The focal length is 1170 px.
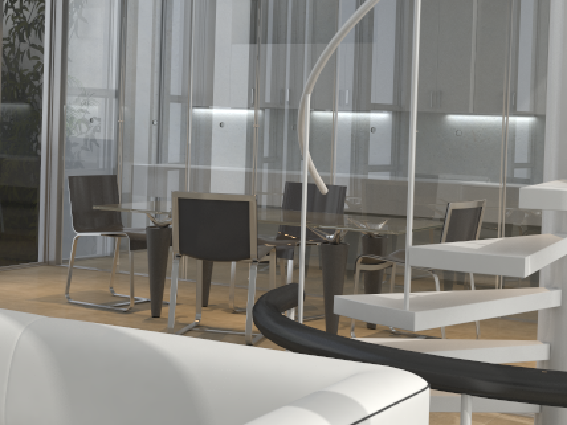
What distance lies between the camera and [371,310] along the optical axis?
12.4ft

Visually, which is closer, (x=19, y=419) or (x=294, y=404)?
(x=294, y=404)

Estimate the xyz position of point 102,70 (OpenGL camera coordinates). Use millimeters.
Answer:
(-1581, 1241, -10155)

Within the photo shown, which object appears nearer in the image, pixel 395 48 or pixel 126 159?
pixel 395 48

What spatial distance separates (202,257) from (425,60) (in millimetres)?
2596

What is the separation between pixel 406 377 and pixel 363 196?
5.99 meters

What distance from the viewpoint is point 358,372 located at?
126 inches

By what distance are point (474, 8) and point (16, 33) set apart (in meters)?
3.92

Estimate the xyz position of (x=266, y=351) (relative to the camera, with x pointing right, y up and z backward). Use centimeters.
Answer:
(-5, -39, -338)

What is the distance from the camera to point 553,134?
14.3ft

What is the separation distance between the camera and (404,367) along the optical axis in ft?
11.6

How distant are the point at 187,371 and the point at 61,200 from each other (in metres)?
7.38

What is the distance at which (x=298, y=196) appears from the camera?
8726 millimetres

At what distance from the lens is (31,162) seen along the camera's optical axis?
10266mm

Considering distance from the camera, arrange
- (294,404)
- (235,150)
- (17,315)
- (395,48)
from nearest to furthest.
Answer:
(294,404) → (17,315) → (395,48) → (235,150)

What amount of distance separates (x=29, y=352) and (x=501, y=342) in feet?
5.69

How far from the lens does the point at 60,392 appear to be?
3.53 metres

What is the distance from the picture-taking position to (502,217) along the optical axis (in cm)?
866

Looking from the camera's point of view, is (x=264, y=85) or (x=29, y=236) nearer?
(x=264, y=85)

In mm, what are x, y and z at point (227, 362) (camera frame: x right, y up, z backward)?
(-161, -421, -3341)

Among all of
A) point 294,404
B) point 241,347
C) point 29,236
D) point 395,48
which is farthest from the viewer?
point 29,236

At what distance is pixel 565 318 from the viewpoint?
4352mm

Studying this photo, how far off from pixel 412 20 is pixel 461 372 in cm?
571
